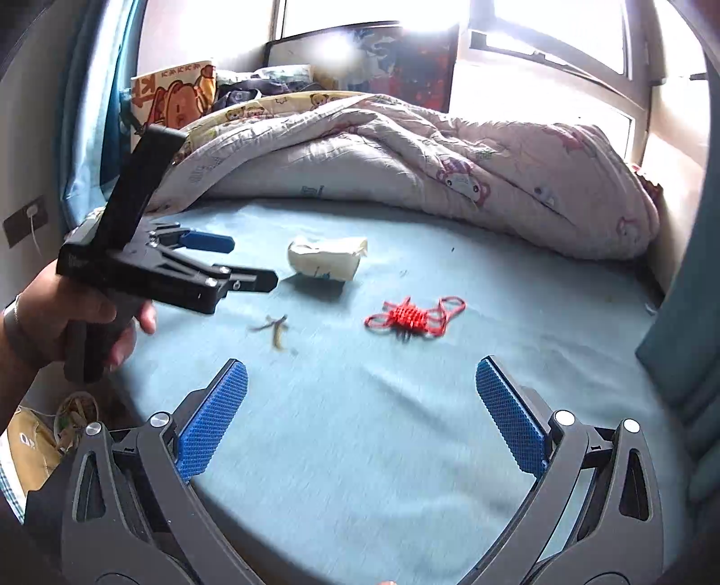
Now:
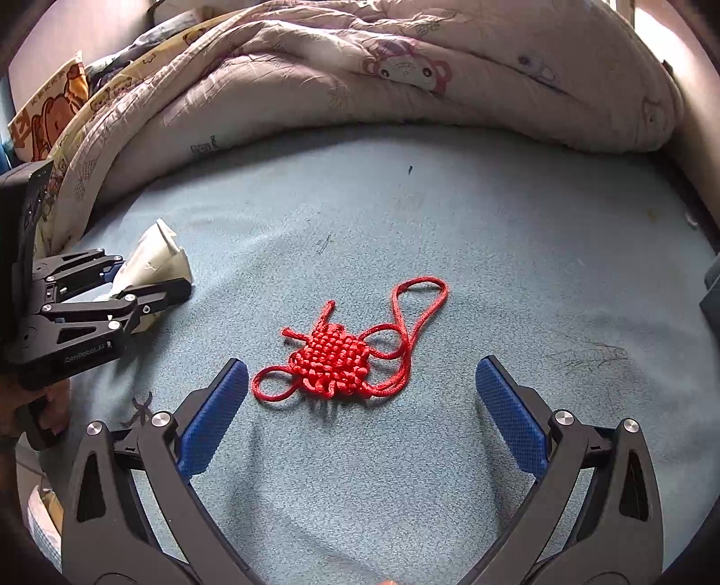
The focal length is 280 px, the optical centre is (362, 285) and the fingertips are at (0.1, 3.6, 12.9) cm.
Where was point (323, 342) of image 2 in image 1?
[406, 308]
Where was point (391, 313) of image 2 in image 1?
[438, 307]
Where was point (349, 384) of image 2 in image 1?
[419, 326]
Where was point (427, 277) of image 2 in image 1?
[456, 297]
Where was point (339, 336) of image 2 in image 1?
[414, 308]
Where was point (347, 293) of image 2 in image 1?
[416, 295]
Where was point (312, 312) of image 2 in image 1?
[397, 299]
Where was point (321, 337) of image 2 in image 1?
[405, 306]
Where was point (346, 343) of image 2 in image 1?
[417, 311]
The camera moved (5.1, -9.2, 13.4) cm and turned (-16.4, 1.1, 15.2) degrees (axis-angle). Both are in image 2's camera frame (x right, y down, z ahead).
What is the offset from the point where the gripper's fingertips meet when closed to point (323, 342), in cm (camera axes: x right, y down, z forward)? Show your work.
In image 1: (406, 308)
Lens distortion: small
With the camera's turn undone = (406, 308) rotated by (16.4, -1.1, -15.2) degrees = (395, 216)
Parallax in y = 216 − 342 = -126 px
Pixels from centre = 216 − 285 = -69 px
Depth = (focal length × move down − pixels from centre × move ahead) / parallax = (280 × (-9.2) − (-69) × 13.4) / (-126) = (-2576 − (-924.6)) / (-126) = -1651.4 / (-126) = 13.1 cm
Right of the camera = (x − centre x) × depth / focal length = (323 − 362) × 13.1 / 280 = -1.8 cm
Down from the camera = (y − centre y) × depth / focal length = (342 − 285) × 13.1 / 280 = 2.7 cm
From the fingertips = (right, down, depth) − fingertips = (-1.8, 2.7, 13.1) − (0.1, 3.6, 12.9) = (-1.9, -0.9, 0.2) cm
Between the fingers? yes
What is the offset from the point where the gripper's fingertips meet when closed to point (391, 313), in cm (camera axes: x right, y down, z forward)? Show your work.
In image 1: (438, 307)
Lens distortion: small
With the camera's turn undone = (438, 307) rotated by (16.4, -1.1, -15.2) degrees = (427, 206)
Parallax in y = 206 − 313 = -107 px
Pixels from centre = 206 − 285 = -79 px
Depth = (focal length × move down − pixels from centre × move ahead) / parallax = (280 × (-9.2) − (-79) × 13.4) / (-107) = (-2576 − (-1058.6)) / (-107) = -1517.4 / (-107) = 14.2 cm
Right of the camera = (x − centre x) × depth / focal length = (391 − 362) × 14.2 / 280 = 1.5 cm
Down from the camera = (y − centre y) × depth / focal length = (313 − 285) × 14.2 / 280 = 1.4 cm
From the fingertips = (right, down, depth) − fingertips = (1.5, 1.4, 14.2) − (0.1, 3.6, 12.9) = (1.4, -2.2, 1.3) cm
Between the fingers? no
